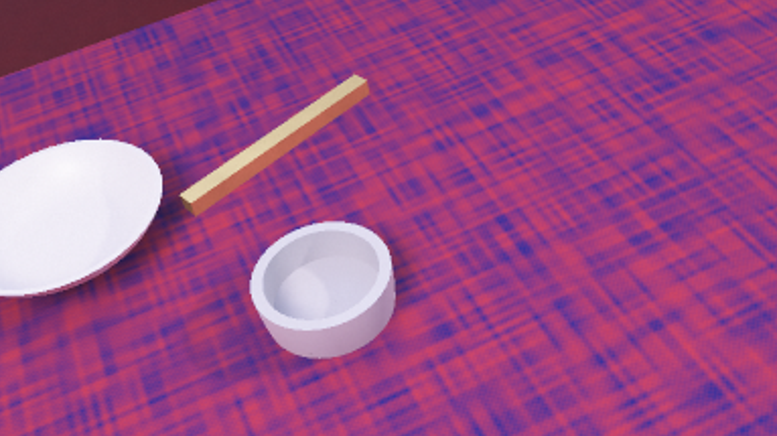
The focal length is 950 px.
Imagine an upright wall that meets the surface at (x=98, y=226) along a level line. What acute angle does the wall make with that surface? Approximately 90°.
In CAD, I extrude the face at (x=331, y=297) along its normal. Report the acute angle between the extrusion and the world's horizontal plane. Approximately 90°.
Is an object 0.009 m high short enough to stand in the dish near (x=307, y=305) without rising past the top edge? Yes.
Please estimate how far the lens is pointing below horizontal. Approximately 44°.
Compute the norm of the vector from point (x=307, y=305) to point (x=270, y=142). Approximately 0.105 m.
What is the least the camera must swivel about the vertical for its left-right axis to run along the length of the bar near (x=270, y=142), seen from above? Approximately 44°.
